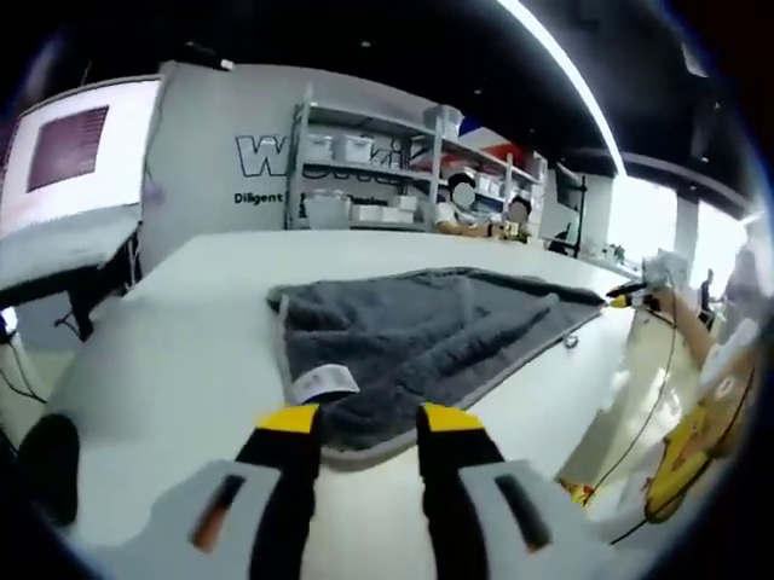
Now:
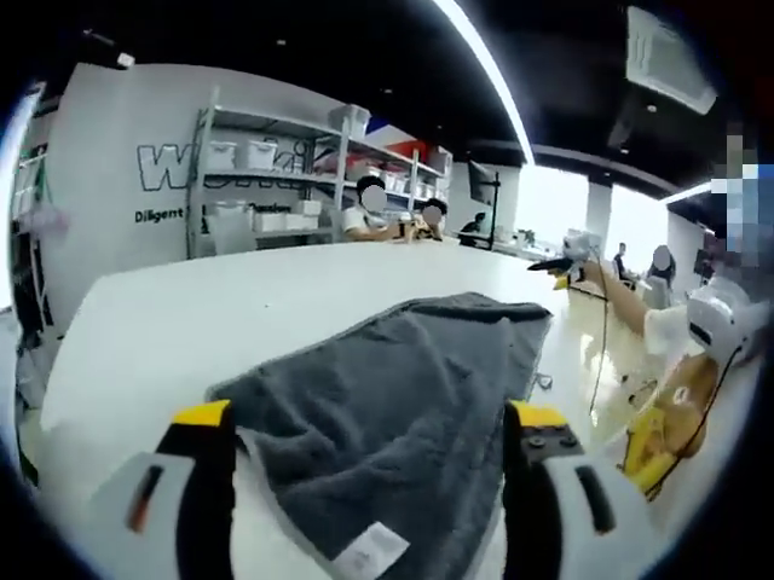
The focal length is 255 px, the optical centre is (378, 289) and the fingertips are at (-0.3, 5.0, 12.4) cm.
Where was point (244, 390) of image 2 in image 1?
[298, 287]
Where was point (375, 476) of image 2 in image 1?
[366, 340]
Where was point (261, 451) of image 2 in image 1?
[289, 306]
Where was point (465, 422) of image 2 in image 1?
[463, 331]
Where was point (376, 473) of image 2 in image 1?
[369, 338]
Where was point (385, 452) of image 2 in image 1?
[385, 331]
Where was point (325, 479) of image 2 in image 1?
[327, 332]
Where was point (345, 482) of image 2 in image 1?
[339, 336]
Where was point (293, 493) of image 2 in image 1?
[297, 331]
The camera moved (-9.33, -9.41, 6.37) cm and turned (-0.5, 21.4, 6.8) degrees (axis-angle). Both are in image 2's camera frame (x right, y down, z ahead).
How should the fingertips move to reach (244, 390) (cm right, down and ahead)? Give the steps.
Same point in image 1: (298, 287)
Lens distortion: too large to triangulate
Estimated depth: about 24.1 cm
Right of the camera: about -15.1 cm
Down from the camera: about 11.4 cm
From the fingertips = (right, down, depth) - fingertips = (-15.1, 11.4, 24.1) - (-0.3, 5.0, 12.4) = (-14.8, 6.4, 11.7) cm
If I closed now, would that point be between the fingertips? no
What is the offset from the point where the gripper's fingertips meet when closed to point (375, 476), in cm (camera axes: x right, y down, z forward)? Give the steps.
Same point in image 1: (366, 340)
Lens distortion: too large to triangulate
Estimated depth: about 16.0 cm
Right of the camera: about -0.2 cm
Down from the camera: about 14.8 cm
From the fingertips = (right, down, depth) - fingertips = (-0.2, 14.8, 16.0) - (-0.3, 5.0, 12.4) = (0.1, 9.8, 3.6) cm
If I closed now, would that point be between the fingertips? no
